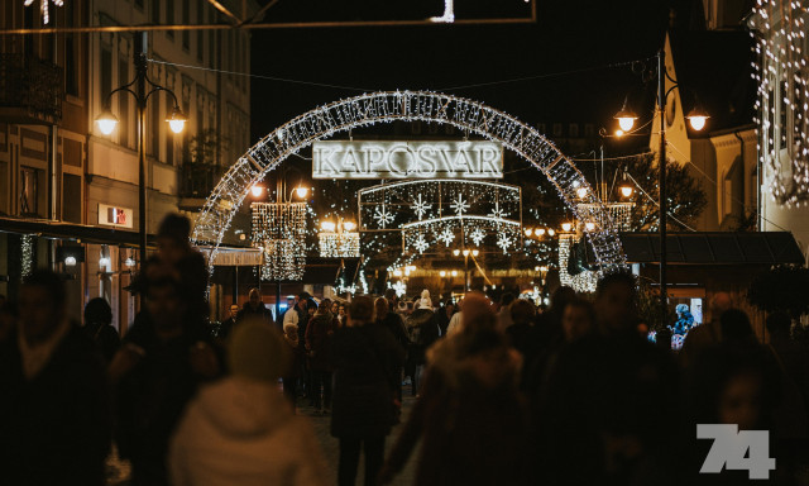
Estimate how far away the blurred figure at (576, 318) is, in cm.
941.4
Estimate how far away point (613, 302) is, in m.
7.016
